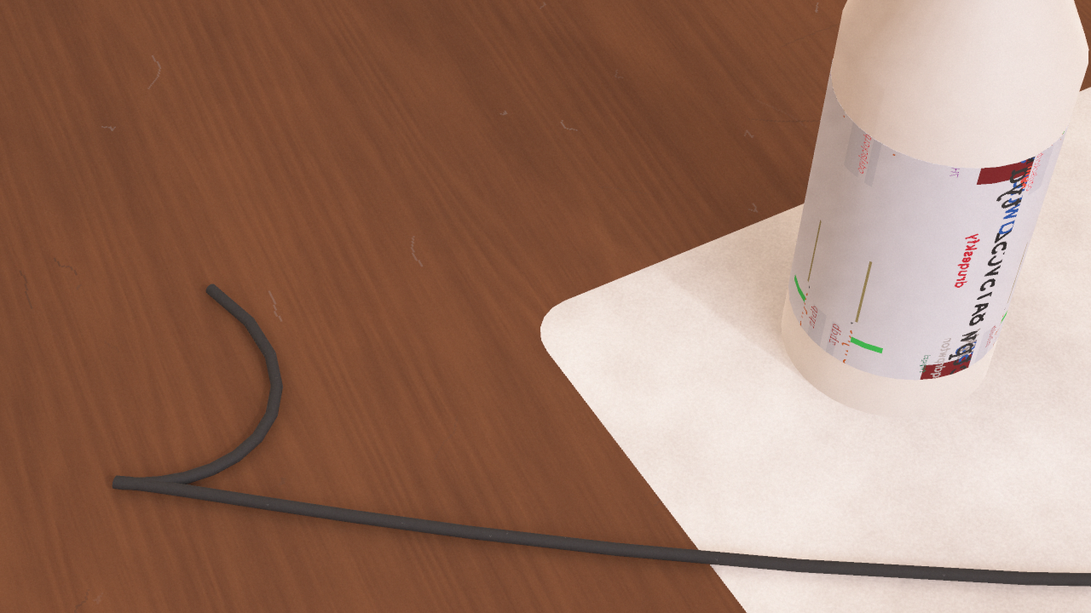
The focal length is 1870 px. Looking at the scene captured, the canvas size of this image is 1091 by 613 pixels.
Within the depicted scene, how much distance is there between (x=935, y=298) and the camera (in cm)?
44.6

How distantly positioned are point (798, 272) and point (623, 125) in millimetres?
98

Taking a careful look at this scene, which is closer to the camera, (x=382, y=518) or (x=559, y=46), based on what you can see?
(x=382, y=518)

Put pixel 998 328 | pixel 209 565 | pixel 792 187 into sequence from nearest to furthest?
pixel 209 565
pixel 998 328
pixel 792 187

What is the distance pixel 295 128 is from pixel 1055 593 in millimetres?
249

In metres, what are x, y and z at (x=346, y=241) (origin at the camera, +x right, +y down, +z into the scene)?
(-0.055, -0.018, 0.514)

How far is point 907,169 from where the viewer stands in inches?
16.48

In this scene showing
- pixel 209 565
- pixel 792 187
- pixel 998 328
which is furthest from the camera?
pixel 792 187

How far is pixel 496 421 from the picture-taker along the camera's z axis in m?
0.473

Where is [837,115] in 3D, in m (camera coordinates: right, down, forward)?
(0.067, -0.044, 0.430)

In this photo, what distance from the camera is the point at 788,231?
20.60 inches

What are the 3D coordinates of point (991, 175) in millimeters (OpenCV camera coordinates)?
(100, -29, 417)

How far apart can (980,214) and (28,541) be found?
23.5 centimetres

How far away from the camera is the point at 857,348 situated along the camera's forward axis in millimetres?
465

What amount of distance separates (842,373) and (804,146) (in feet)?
0.321

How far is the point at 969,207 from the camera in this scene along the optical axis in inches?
16.66

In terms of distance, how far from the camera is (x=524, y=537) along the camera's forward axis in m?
0.445

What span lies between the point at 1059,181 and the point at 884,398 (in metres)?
0.110

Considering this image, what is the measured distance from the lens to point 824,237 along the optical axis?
0.452m

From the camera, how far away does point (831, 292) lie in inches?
18.09

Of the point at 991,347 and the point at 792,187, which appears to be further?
the point at 792,187

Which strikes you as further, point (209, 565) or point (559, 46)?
point (559, 46)
